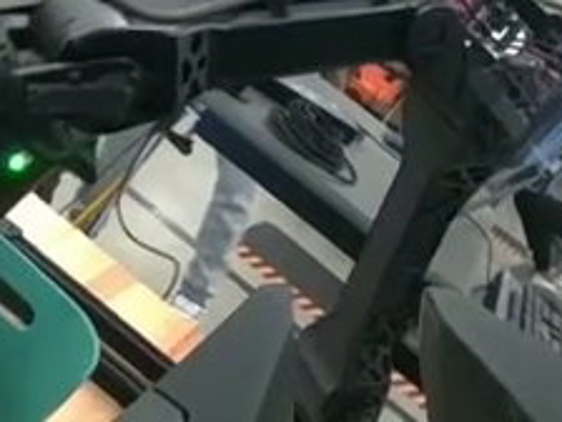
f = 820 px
| point <520, 28> z distance from camera (inches) | 46.4 |
| depth reading for point <259, 355> (inches) | 3.3 |
| depth of point <355, 151> (inches) | 48.1 |
